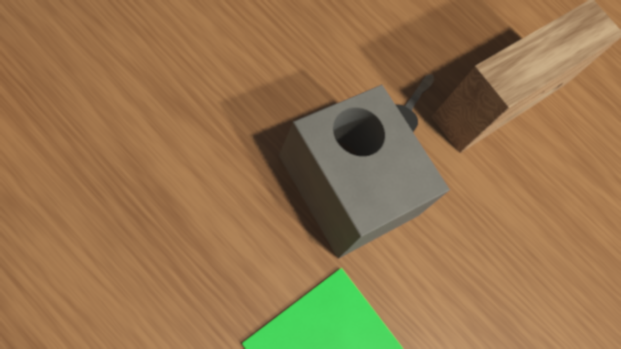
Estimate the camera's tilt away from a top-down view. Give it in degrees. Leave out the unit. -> 26
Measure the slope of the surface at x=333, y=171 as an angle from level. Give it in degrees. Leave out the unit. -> 0
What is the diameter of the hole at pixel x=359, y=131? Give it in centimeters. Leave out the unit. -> 2.9
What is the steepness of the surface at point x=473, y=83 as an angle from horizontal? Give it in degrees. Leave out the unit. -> 90
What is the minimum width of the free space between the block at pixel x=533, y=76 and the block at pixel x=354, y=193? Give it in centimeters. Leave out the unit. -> 4.6
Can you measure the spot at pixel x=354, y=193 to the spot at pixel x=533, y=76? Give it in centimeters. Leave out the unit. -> 12.7
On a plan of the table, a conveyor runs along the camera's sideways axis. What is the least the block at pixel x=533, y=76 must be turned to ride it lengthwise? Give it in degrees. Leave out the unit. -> 36
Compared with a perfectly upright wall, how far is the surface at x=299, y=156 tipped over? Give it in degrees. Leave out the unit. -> 0
